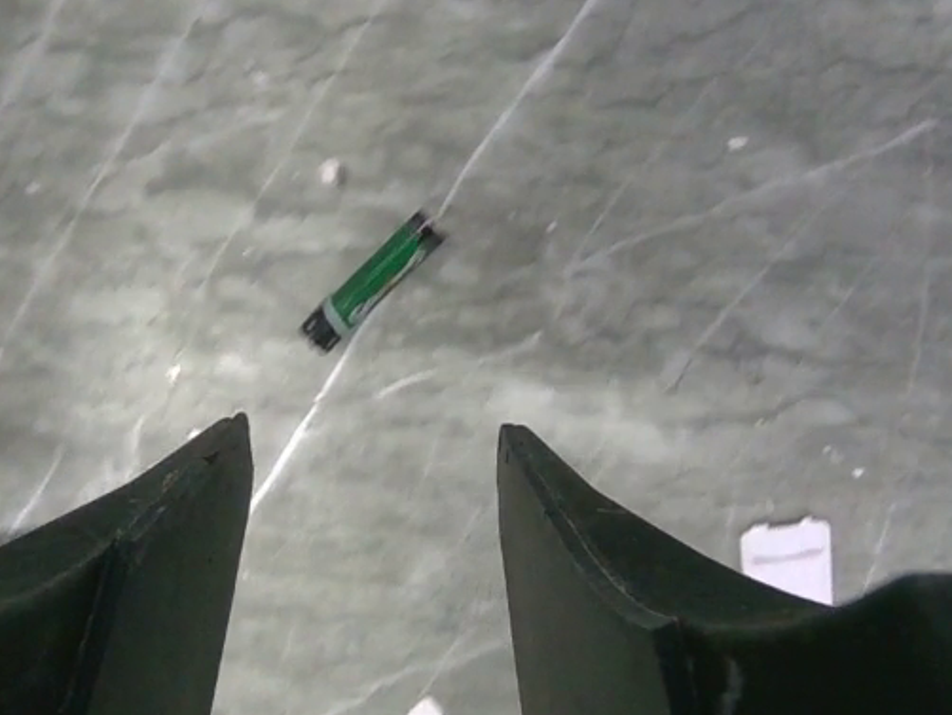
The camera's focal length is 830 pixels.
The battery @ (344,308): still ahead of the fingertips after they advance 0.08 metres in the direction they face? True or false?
False.
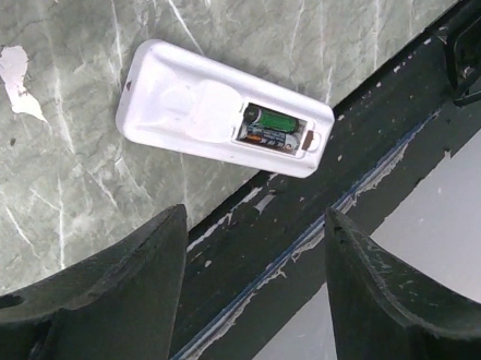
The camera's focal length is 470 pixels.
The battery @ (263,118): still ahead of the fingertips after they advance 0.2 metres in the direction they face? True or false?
False.
